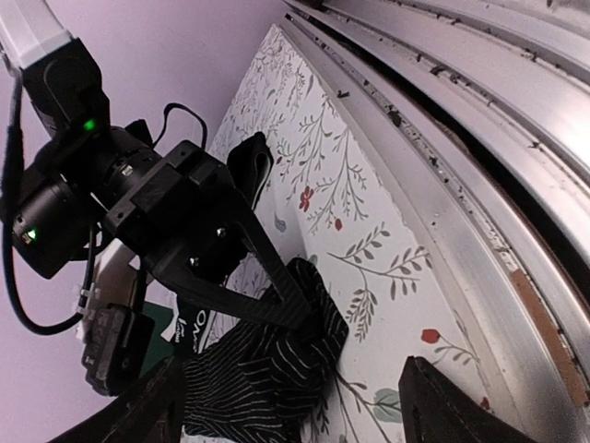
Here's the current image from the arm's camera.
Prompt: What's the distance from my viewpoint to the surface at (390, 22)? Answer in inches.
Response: 7 in

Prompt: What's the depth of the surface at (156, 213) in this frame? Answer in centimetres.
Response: 14 cm

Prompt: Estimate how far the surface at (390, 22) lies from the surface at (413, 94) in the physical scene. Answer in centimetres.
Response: 6 cm

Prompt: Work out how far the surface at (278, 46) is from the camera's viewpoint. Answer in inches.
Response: 17 in

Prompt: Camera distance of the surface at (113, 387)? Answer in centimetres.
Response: 14 cm

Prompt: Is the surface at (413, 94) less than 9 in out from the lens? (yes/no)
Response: yes

